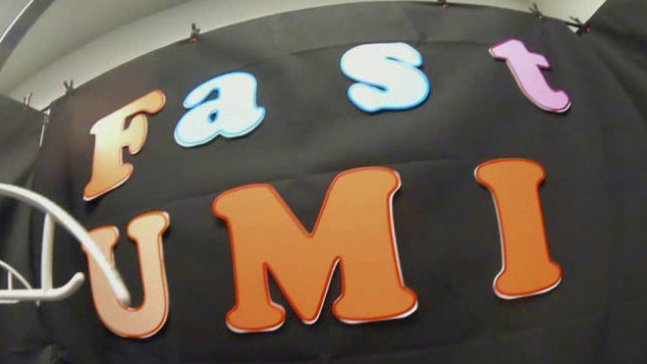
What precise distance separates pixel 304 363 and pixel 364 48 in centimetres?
83.5

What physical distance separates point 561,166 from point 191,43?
109.3 cm

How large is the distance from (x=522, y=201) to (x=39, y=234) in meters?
1.274

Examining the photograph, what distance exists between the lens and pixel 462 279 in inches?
21.33

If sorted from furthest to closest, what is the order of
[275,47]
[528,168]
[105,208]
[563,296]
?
[275,47] → [105,208] → [528,168] → [563,296]

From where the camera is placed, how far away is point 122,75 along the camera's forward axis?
0.920 meters

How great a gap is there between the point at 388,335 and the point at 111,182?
0.784 metres

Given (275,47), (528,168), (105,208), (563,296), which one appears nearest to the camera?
(563,296)

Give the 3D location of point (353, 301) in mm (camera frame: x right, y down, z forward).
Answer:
(54, 239, 545)

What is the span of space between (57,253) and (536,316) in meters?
1.224

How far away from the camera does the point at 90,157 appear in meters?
0.796

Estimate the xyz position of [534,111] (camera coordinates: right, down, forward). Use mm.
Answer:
(503, -231, 673)

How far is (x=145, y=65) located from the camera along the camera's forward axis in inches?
36.03

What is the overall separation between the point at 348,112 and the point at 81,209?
0.753m

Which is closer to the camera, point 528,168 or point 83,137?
point 528,168

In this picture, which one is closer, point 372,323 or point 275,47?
point 372,323

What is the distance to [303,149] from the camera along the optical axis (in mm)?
678

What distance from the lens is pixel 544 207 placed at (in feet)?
1.900

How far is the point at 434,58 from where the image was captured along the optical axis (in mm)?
755

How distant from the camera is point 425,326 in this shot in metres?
0.517

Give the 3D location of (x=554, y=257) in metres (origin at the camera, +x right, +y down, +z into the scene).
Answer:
(0.477, 0.140, 0.536)

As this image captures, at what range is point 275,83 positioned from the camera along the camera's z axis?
77.0cm

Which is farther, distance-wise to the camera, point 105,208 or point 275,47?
point 275,47
